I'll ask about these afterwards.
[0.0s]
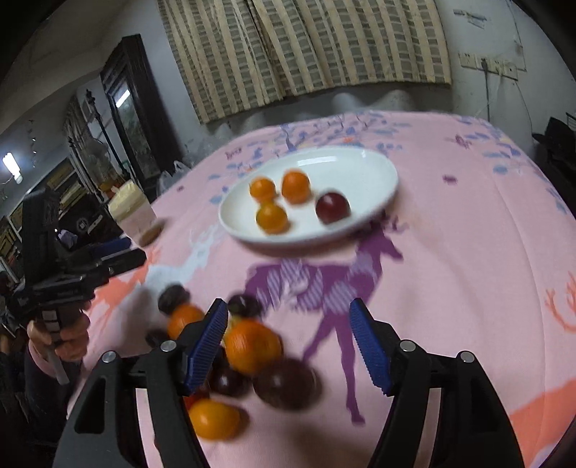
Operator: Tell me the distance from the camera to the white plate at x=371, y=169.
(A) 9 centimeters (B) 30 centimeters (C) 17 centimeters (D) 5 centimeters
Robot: B
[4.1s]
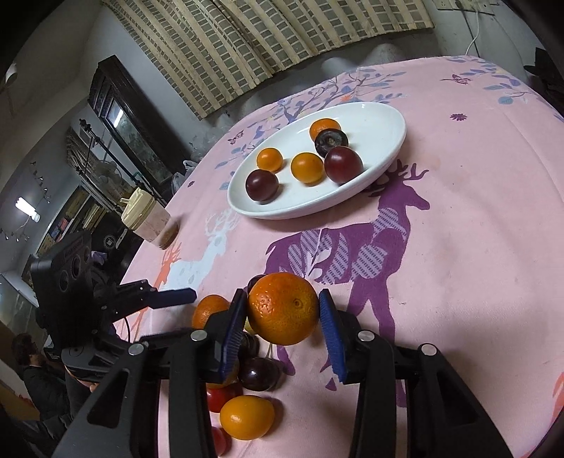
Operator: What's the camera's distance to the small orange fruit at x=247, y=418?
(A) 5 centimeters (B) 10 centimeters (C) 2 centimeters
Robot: B
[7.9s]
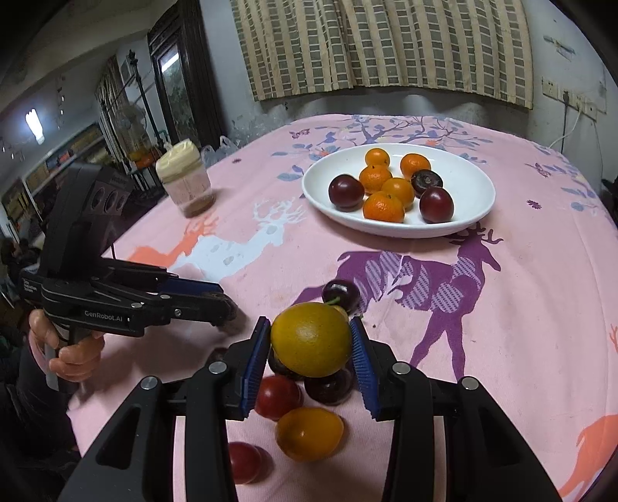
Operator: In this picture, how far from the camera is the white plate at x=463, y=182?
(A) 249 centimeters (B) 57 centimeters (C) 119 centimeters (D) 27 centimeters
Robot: D
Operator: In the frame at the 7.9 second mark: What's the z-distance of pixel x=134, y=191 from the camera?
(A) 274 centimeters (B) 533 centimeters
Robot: A
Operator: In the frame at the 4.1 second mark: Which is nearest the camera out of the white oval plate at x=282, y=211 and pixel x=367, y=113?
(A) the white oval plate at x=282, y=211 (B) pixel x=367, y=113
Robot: A
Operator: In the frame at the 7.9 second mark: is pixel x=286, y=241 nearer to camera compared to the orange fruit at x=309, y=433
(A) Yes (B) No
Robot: B
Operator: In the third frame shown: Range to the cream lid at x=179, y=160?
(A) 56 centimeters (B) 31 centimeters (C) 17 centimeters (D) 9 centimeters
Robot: B
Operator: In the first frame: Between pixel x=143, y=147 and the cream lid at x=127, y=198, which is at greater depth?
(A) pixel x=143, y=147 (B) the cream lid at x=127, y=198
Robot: A
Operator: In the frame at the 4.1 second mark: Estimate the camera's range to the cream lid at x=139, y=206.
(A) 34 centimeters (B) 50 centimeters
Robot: A
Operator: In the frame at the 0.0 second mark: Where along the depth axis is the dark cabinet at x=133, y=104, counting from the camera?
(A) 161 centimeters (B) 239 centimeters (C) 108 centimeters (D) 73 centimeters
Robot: C
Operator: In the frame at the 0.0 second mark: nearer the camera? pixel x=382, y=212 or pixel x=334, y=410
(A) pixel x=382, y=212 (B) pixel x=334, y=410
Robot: B
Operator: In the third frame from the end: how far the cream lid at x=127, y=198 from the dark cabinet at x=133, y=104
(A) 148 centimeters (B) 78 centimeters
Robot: A
